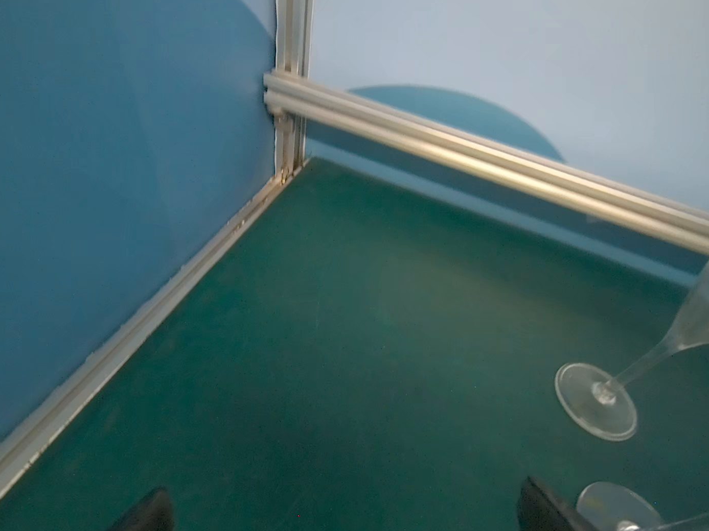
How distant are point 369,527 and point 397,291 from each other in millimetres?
198

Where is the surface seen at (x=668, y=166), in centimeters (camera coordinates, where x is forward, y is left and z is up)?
(39.6, -33.6, 9.6)

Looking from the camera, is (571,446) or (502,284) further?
(502,284)

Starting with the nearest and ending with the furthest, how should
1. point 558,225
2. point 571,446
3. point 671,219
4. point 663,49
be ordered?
point 571,446 → point 663,49 → point 671,219 → point 558,225

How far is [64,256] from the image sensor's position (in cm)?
25.4

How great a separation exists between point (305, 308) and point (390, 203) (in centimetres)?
20.1

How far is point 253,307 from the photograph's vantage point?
1.002 ft

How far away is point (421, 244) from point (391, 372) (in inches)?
6.75

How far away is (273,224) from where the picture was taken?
38.8 centimetres

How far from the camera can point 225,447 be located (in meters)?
0.220

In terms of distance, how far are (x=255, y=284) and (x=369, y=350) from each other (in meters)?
0.123

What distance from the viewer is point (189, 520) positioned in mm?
188

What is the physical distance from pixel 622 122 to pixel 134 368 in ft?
1.677

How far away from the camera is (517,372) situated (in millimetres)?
306

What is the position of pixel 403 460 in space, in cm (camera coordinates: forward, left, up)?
(23.5, -3.4, -13.1)

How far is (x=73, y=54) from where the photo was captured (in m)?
0.235

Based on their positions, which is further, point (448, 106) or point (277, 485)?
point (448, 106)

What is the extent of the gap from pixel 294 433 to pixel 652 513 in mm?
266

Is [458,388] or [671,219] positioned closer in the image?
[458,388]

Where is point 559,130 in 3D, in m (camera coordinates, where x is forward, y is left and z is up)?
(0.410, -0.228, 0.137)

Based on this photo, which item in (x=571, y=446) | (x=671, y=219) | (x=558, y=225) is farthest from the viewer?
(x=558, y=225)

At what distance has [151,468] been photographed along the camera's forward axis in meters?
0.203

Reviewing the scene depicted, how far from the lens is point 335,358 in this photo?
28.4cm
